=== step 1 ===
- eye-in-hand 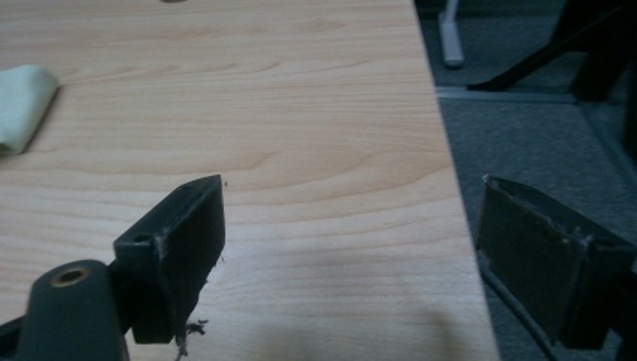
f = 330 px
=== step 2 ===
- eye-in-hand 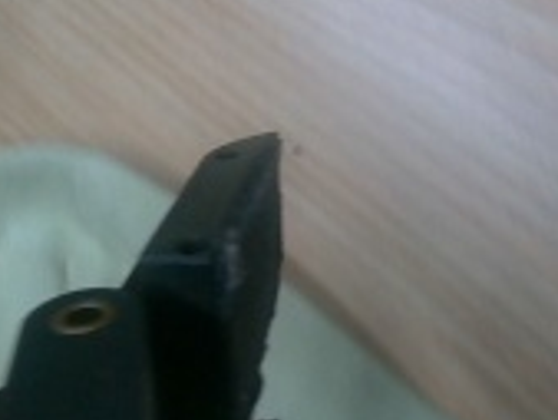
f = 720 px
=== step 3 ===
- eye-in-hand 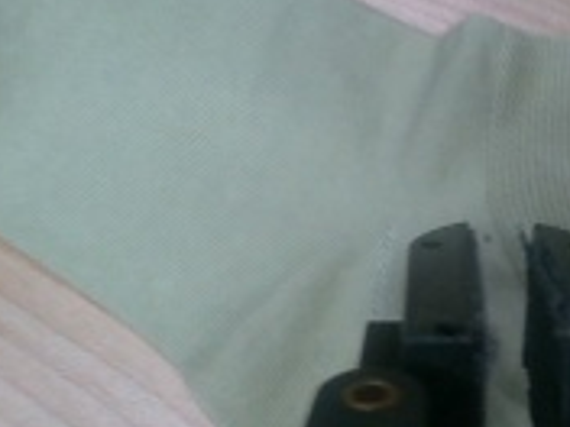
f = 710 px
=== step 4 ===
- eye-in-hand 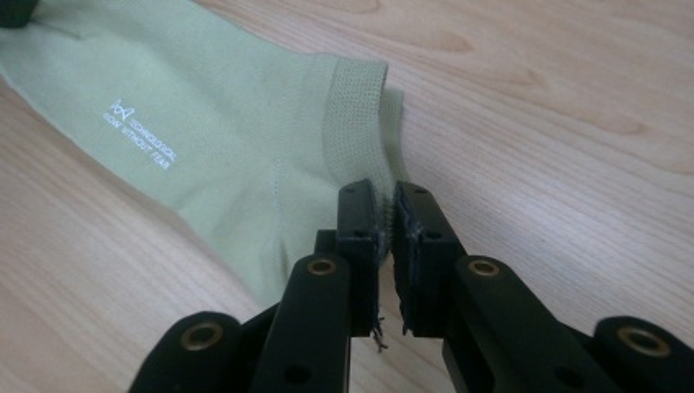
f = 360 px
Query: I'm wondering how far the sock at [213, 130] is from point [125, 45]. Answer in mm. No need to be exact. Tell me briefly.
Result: Around 66 millimeters.
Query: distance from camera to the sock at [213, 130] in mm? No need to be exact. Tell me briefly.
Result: Roughly 167 millimeters.
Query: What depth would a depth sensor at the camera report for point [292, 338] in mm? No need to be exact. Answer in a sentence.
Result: Its depth is about 54 millimeters.
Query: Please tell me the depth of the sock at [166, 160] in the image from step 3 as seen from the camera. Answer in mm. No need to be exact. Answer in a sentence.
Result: That's 149 millimeters.
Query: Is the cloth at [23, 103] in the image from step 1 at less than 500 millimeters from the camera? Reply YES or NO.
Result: YES
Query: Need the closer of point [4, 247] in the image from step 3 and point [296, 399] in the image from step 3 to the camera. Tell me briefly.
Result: point [296, 399] in the image from step 3
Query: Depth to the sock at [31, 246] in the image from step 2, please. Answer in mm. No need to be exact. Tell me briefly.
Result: Maybe 180 millimeters.
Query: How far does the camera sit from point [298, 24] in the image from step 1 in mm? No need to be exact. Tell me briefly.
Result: About 295 millimeters.
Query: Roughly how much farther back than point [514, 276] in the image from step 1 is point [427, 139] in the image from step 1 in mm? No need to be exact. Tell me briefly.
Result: Around 101 millimeters deeper.
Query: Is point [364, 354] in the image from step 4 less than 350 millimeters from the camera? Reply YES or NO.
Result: YES
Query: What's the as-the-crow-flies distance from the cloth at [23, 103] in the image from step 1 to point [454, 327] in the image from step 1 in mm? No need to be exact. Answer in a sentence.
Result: The distance is about 279 millimeters.
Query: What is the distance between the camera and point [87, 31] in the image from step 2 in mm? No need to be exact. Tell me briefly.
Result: Maybe 203 millimeters.
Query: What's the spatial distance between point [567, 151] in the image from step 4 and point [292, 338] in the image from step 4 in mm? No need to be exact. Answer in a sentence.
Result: They're about 153 millimeters apart.
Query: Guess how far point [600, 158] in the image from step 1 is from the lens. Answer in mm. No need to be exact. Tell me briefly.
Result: 1014 millimeters from the camera.
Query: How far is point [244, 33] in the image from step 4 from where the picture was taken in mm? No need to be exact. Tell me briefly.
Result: Close to 175 millimeters.
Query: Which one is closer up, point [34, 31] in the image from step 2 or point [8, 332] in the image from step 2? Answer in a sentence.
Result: Point [8, 332] in the image from step 2 is closer to the camera.
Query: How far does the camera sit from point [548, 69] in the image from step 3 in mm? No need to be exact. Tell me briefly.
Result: Roughly 128 millimeters.
